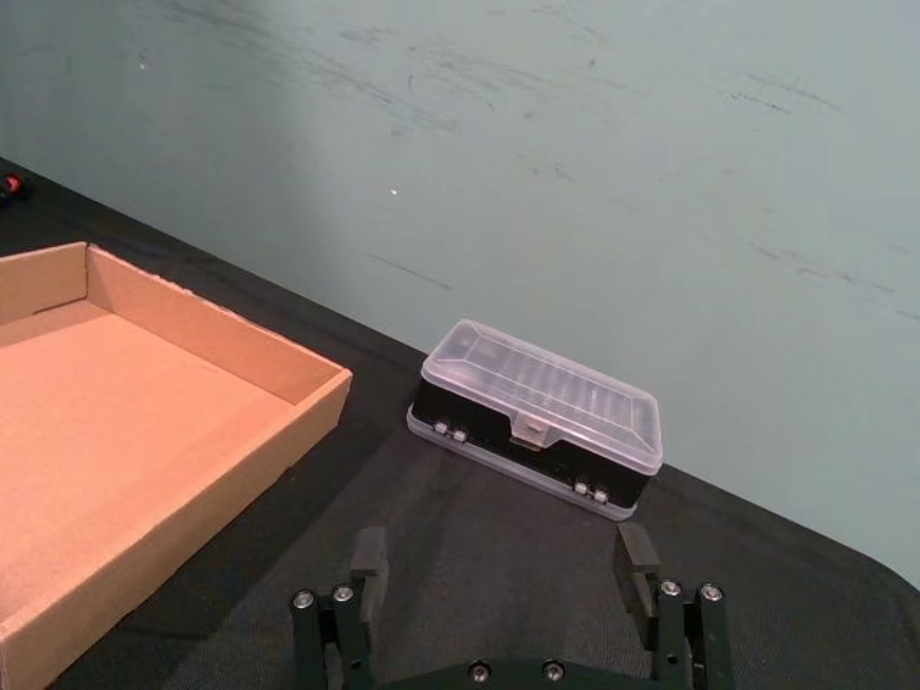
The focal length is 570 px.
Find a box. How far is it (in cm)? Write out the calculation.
Location: (528, 413)
Edges: (422, 368), (658, 468)
Apparent size = √((658 - 422)² + (468 - 368)²) = 256 px
True size ≈ 15.1 cm
Distance = focal length × true size / apparent size = 570 × 15.1 / 256 = 33.6 cm
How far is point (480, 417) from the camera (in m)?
0.35
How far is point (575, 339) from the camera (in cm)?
68.7
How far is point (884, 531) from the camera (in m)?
0.64
